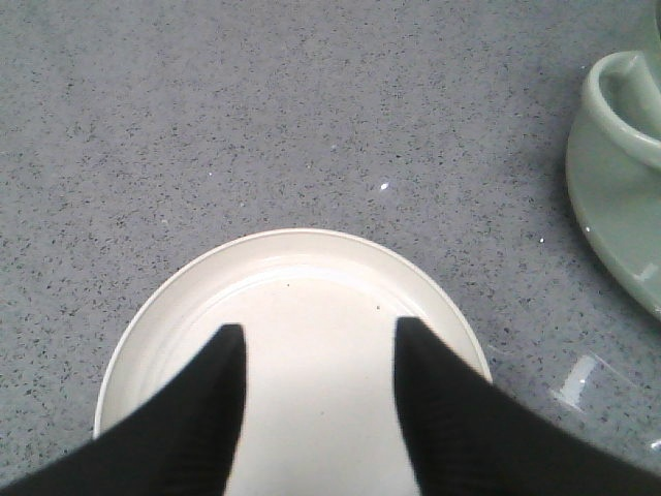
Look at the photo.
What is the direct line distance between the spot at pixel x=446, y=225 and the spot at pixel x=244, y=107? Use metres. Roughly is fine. Approximately 0.19 metres.
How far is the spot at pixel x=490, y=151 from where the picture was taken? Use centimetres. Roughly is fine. Approximately 38 centimetres.
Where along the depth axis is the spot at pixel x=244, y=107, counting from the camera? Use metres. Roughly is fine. Approximately 0.41 metres.
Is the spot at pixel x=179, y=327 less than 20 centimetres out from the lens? No.
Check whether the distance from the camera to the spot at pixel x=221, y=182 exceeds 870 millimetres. No.
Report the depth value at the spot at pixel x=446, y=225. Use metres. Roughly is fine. Approximately 0.34 metres.
